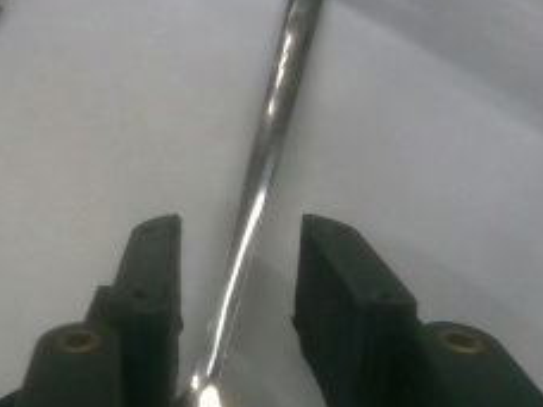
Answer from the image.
How much more distant from the viewpoint is the spot at pixel x=382, y=55 than the spot at pixel x=370, y=372 in centimeters? Reply in plain English.
Approximately 7.7 cm.
Is the spot at pixel x=522, y=362 in excess of 30 cm from the lens?
no
The spot at pixel x=527, y=196: more than 33 cm from the lens or not?
no
Depth reading at the spot at pixel x=44, y=148 in centimeters? Reply in plain English.
Its depth is about 13.9 cm.
Compute the depth of the spot at pixel x=508, y=263 in camera coordinates. In centimeters, please. Reply in plain English.
About 12.9 cm from the camera.
Please report the distance between the lens and the spot at pixel x=506, y=229. In centimeters, please. Reply in plain English.
Roughly 13.2 cm.
What distance separates the spot at pixel x=522, y=362 from the spot at pixel x=382, y=55 in centimeters? Reply in plain English.
approx 8.5 cm
